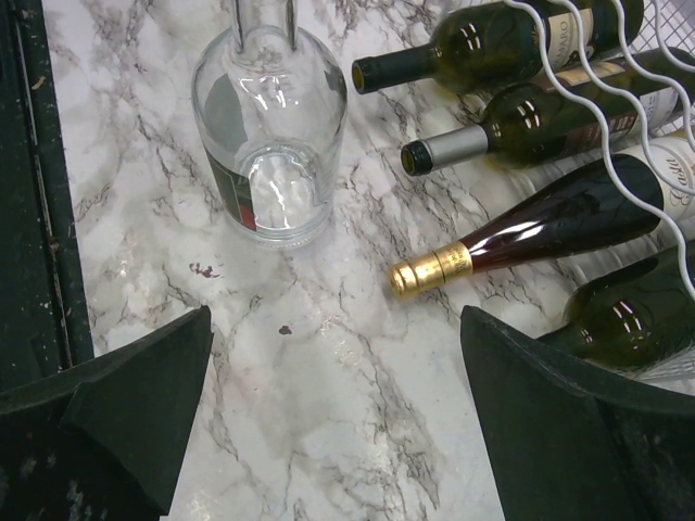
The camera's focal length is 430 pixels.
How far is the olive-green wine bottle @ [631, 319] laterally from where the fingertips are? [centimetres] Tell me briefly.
20.7 cm to the right.
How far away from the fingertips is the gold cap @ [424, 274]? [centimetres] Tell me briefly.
Something like 19.0 cm.
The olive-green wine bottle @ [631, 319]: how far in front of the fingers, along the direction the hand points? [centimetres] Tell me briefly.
Approximately 8.1 cm.
